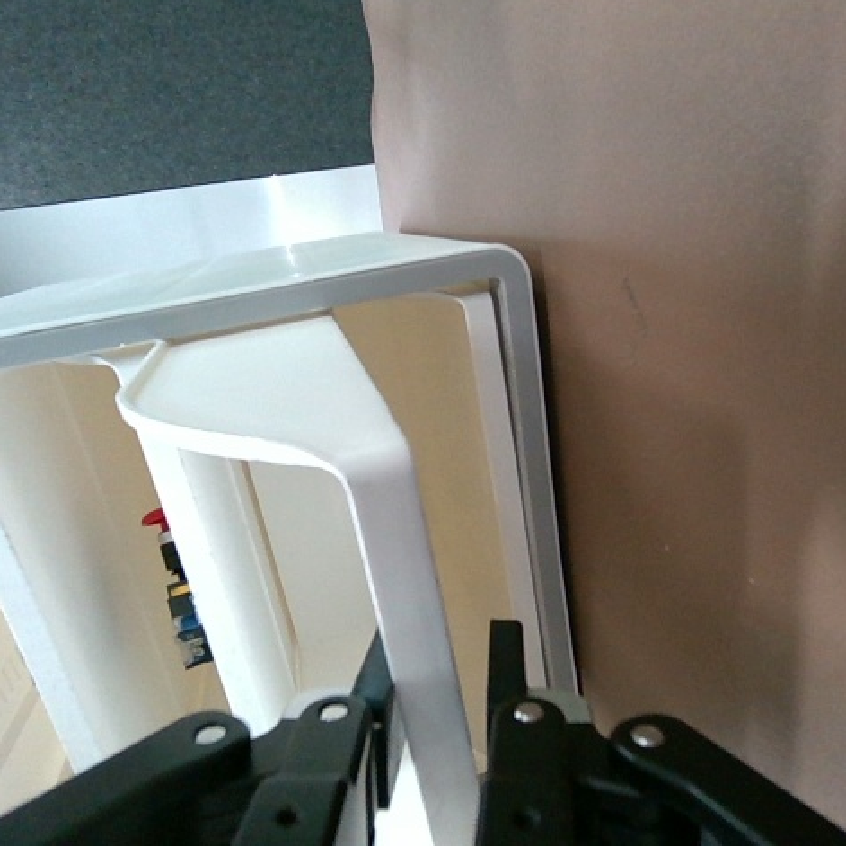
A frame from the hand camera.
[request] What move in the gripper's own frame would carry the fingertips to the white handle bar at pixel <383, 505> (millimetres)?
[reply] left 9mm / up 50mm / back 33mm
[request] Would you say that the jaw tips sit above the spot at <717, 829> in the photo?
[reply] yes
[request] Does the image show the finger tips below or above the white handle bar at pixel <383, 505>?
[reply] below
